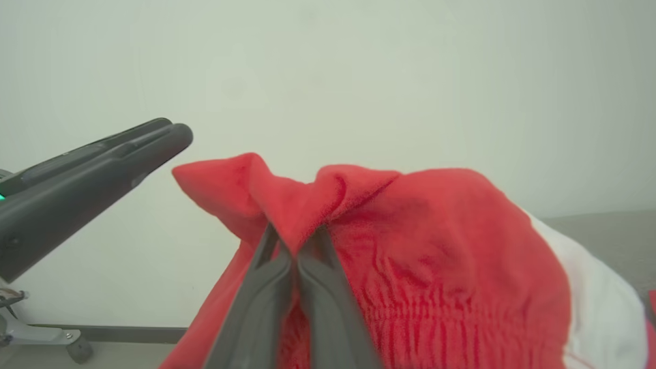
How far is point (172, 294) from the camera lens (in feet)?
2.346

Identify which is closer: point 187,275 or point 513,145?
point 513,145

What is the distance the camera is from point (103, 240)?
67.6cm

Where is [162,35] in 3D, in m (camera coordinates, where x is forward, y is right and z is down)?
(0.505, -0.249, -0.225)

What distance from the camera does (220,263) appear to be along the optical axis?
0.663 m

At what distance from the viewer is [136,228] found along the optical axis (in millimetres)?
656

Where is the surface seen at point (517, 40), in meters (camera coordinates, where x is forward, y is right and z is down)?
(0.447, 0.241, -0.182)

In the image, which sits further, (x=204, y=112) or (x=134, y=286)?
(x=134, y=286)

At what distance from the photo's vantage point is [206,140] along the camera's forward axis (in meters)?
0.566

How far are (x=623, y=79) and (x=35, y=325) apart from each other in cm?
131.1

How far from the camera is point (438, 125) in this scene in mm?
506

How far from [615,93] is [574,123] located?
5.7 cm

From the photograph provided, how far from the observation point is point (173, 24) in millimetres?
495

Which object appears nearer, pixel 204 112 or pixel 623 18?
pixel 623 18

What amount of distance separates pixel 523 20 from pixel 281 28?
0.311m

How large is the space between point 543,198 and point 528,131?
11.2 centimetres

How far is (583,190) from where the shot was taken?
51.0cm

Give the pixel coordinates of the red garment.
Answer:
(417, 277)
